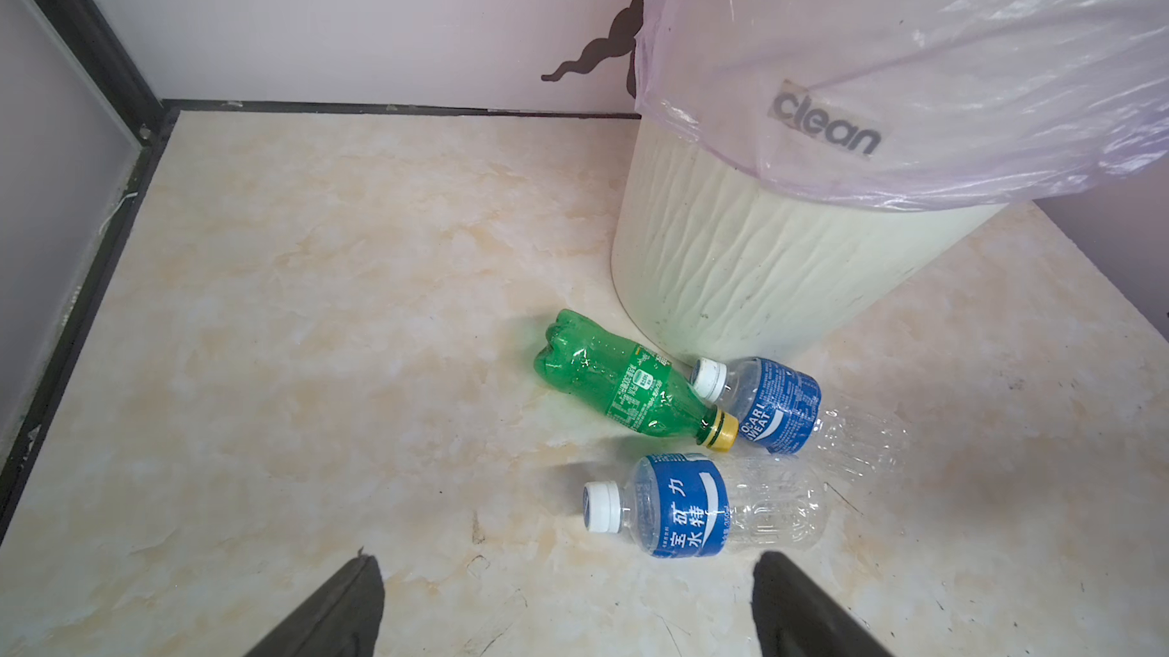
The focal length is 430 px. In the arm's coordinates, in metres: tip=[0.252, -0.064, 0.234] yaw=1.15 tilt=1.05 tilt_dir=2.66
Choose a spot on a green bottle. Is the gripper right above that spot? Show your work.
Green bottle: at (592, 364)
Where the gripper would land: (522, 621)
Gap right in the image ≈ 0.043 m
Gap up in the image ≈ 0.153 m
Image right, in the arm's axes = (cos(yaw), sin(yaw)) = (cos(1.15), sin(1.15)) = (0.408, 0.913)
Image up, in the arm's axes = (-sin(yaw), cos(yaw)) = (-0.913, 0.408)
Move = gap right × image right + gap up × image up = 0.043 × (0.408, 0.913) + 0.153 × (-0.913, 0.408) = (-0.122, 0.102) m
Target = tip + move = (0.252, -0.064) + (-0.122, 0.102) = (0.130, 0.038) m
Distance to move = √((-0.122)² + 0.102²) = 0.159 m
Lined up (within 0.02 m)? 0.159 ≥ 0.02, so no
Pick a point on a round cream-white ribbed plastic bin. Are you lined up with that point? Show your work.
Round cream-white ribbed plastic bin: at (745, 268)
Where the gripper would land: (522, 621)
Gap right in the image ≈ 0.132 m
Gap up in the image ≈ 0.180 m
Image right, in the arm's axes = (cos(yaw), sin(yaw)) = (cos(1.15), sin(1.15)) = (0.408, 0.913)
Image up, in the arm's axes = (-sin(yaw), cos(yaw)) = (-0.913, 0.408)
Move = gap right × image right + gap up × image up = 0.132 × (0.408, 0.913) + 0.180 × (-0.913, 0.408) = (-0.110, 0.194) m
Target = tip + move = (0.252, -0.064) + (-0.110, 0.194) = (0.142, 0.130) m
Distance to move = √((-0.110)² + 0.194²) = 0.223 m
Lined up (within 0.02 m)? 0.223 ≥ 0.02, so no
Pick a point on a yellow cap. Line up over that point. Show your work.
Yellow cap: at (720, 441)
Where the gripper would land: (522, 621)
Gap right in the image ≈ 0.141 m
Gap up in the image ≈ 0.106 m
Image right, in the arm's axes = (cos(yaw), sin(yaw)) = (cos(1.15), sin(1.15)) = (0.408, 0.913)
Image up, in the arm's axes = (-sin(yaw), cos(yaw)) = (-0.913, 0.408)
Move = gap right × image right + gap up × image up = 0.141 × (0.408, 0.913) + 0.106 × (-0.913, 0.408) = (-0.039, 0.172) m
Target = tip + move = (0.252, -0.064) + (-0.039, 0.172) = (0.213, 0.108) m
Distance to move = √((-0.039)² + 0.172²) = 0.176 m
Lined up already (within 0.02 m)? 0.176 ≥ 0.02, so no
